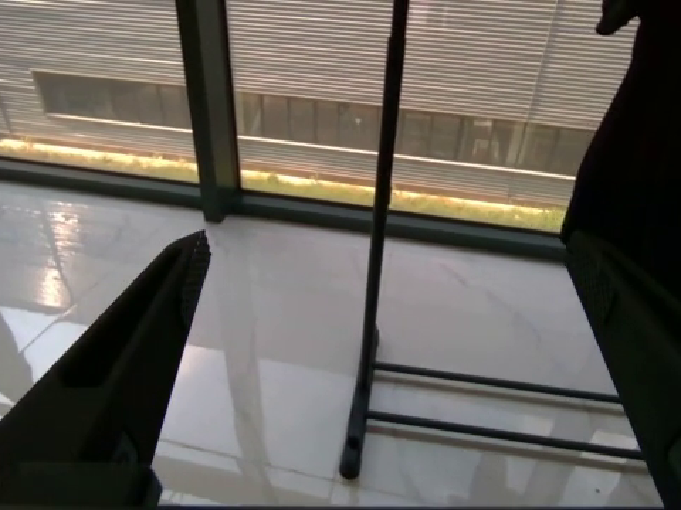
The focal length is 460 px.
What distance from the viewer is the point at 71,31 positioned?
4.259ft

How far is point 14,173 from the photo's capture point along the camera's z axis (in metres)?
1.438

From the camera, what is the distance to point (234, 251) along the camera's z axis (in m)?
1.235

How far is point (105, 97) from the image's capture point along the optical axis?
55.37 inches

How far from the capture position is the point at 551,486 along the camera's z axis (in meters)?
0.790

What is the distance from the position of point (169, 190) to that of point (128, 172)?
184mm

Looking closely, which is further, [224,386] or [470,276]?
[470,276]

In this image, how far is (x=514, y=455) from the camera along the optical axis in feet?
2.722

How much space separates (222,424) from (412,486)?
13.63 inches

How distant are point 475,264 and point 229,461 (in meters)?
0.808

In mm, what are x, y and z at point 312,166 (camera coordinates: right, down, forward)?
(-83, -272, 1424)

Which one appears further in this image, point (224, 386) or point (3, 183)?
point (3, 183)

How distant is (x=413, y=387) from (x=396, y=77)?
0.602 meters

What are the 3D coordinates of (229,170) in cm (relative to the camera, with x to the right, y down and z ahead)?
(-31.5, -24.1, 132.7)

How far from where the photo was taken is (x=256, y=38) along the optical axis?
123.3cm

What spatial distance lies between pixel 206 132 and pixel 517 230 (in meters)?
0.915

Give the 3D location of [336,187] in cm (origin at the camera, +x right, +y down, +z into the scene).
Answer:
(-0.9, -20.8, 143.4)

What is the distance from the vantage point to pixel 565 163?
1303 millimetres

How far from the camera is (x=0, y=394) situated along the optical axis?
83.6cm

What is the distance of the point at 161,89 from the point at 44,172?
0.452 metres

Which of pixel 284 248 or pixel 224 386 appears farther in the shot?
pixel 284 248
